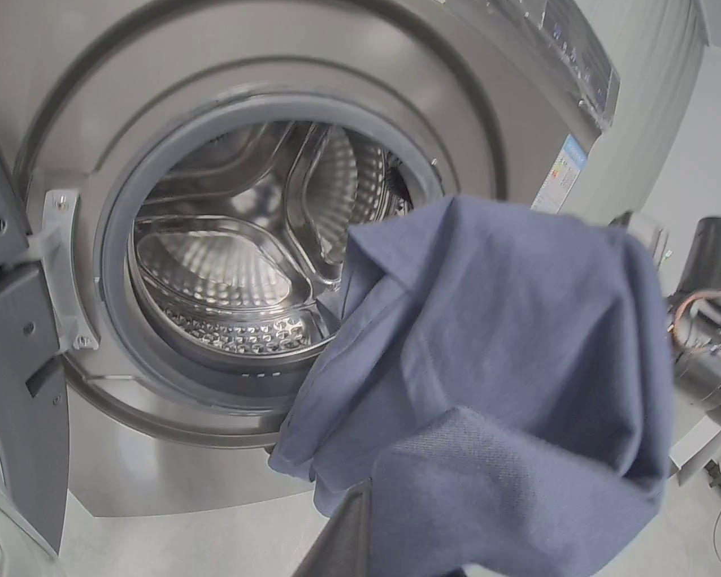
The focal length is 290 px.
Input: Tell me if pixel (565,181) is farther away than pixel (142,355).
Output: Yes
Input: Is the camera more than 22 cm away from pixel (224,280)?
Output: Yes
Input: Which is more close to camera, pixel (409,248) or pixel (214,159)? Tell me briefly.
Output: Pixel (409,248) is closest.
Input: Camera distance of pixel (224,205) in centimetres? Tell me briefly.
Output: 46 cm or so.
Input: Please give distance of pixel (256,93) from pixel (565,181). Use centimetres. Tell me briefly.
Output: About 35 cm.
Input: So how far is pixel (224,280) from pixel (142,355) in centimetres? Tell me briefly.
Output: They're about 32 cm apart.
